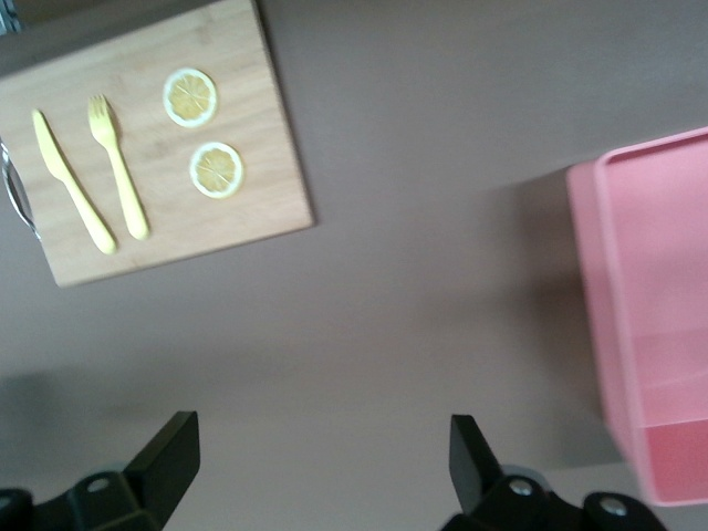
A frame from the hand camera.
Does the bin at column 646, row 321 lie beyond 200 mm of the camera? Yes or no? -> yes
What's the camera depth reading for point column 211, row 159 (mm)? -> 459 mm
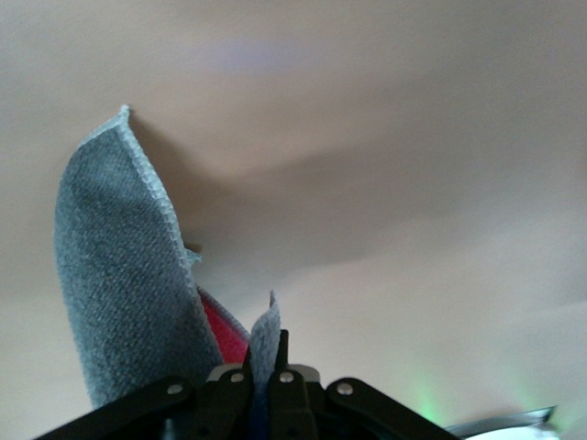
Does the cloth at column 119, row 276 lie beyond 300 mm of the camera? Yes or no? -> no
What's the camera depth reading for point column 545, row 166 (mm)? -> 204 mm
